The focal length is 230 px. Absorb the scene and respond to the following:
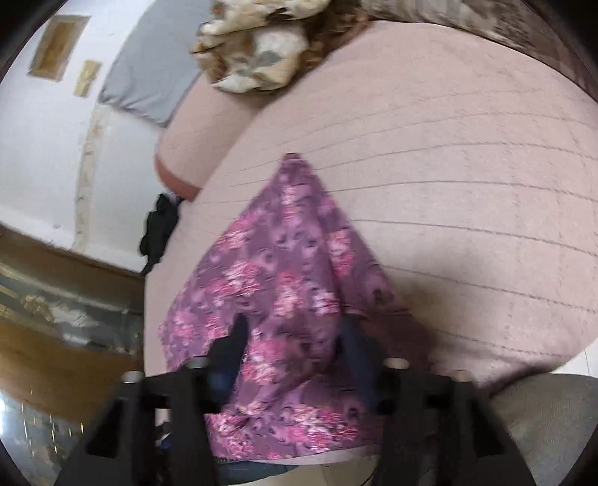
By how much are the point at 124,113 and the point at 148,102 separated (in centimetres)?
20.6

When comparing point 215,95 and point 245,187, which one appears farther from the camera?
point 215,95

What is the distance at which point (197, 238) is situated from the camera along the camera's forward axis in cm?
50.5

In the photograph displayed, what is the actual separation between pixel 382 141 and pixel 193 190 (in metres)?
0.68

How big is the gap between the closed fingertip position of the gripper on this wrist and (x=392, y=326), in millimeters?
63

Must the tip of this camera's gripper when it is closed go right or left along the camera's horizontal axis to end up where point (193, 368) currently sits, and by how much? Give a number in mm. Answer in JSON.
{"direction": "left", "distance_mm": 39}

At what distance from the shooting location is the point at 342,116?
0.24 metres

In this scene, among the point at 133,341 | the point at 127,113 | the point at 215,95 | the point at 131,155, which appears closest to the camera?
the point at 215,95

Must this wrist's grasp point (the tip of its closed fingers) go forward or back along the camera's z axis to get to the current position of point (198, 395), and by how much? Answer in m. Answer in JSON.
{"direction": "back", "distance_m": 0.068}

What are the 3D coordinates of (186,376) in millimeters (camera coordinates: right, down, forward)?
(-39, 42, 66)

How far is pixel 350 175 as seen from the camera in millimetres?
207

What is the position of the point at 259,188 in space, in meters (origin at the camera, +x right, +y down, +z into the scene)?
(-0.057, -0.107, 0.342)

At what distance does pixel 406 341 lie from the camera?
12.6 centimetres

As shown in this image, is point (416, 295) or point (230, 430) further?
point (230, 430)

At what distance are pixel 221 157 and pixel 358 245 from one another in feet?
1.99

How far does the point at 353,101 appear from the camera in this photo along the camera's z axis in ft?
0.77

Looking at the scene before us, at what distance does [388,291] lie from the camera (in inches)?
5.57

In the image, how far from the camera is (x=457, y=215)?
4.77 inches

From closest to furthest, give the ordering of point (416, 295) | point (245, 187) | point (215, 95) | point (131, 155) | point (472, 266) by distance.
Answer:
point (472, 266) → point (416, 295) → point (245, 187) → point (215, 95) → point (131, 155)

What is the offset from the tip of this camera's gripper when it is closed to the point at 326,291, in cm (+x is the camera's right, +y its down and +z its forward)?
(2.3, -1.0, 4.6)

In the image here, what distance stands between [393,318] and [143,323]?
1.45 meters

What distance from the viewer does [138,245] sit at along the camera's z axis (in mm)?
1200

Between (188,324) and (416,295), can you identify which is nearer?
(416,295)

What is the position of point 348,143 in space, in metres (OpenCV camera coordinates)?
(0.057, -0.122, 0.220)

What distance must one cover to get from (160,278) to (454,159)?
870 mm

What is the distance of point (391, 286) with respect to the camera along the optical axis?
5.69 inches

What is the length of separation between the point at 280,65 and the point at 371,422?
21.66 inches
